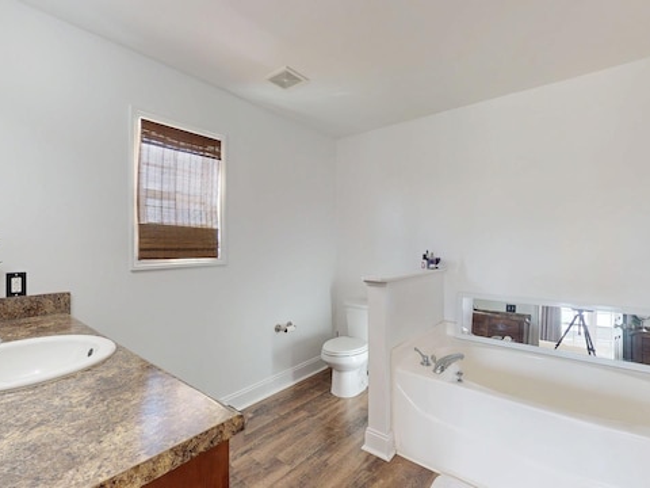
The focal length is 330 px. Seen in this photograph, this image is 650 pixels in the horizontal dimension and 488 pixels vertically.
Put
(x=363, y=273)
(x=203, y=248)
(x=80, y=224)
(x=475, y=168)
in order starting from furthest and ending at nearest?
1. (x=363, y=273)
2. (x=475, y=168)
3. (x=203, y=248)
4. (x=80, y=224)

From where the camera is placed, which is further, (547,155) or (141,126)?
(547,155)

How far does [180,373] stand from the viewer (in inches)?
82.6

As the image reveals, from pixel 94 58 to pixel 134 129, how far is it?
1.32ft

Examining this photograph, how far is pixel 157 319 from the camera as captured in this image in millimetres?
1983

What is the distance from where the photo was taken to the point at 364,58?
6.76 ft

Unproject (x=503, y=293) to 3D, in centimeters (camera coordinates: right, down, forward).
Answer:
(136, 38, 266)

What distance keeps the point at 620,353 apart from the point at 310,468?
6.77 ft

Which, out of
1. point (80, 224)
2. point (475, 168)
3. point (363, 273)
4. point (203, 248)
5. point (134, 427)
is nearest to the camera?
point (134, 427)

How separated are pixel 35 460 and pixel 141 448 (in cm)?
17

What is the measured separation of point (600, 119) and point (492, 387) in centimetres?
197

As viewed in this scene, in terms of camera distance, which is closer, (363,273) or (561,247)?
(561,247)

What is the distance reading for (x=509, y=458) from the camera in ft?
5.62

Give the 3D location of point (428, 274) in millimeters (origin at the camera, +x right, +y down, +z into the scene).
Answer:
(783, 236, 2612)

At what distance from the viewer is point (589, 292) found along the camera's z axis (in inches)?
93.4

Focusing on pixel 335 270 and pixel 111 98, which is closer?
pixel 111 98

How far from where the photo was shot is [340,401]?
267 centimetres

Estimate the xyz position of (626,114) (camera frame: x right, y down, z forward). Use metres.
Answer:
(1.90, -0.83, 2.28)

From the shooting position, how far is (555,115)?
247 cm

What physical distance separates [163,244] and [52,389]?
1.35m

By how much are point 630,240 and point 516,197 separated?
69 centimetres

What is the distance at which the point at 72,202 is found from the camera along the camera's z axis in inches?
63.7

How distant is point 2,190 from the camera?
139 centimetres
